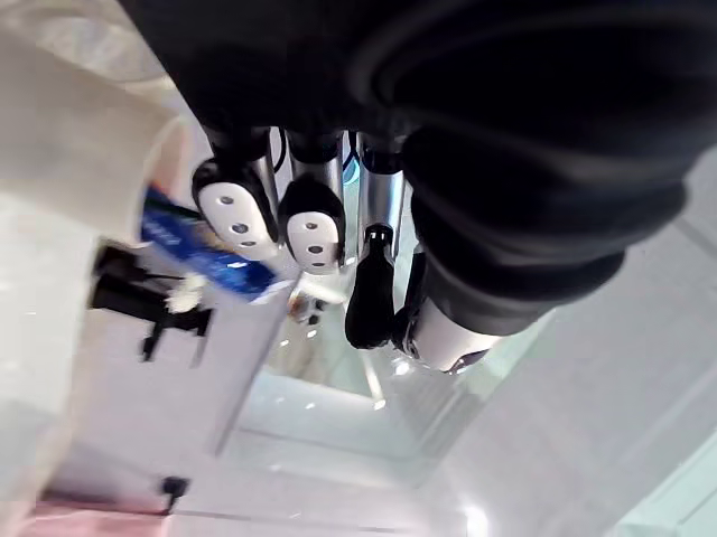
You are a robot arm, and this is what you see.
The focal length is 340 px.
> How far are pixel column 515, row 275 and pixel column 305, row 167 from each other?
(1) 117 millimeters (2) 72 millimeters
2
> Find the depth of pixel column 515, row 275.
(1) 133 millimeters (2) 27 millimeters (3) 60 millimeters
3
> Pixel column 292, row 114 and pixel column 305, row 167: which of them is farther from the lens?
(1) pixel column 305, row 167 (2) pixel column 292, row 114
1
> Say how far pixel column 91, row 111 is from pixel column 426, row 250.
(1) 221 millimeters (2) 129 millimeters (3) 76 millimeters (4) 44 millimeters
1
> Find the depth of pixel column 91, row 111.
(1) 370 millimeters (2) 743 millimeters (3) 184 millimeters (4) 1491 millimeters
3
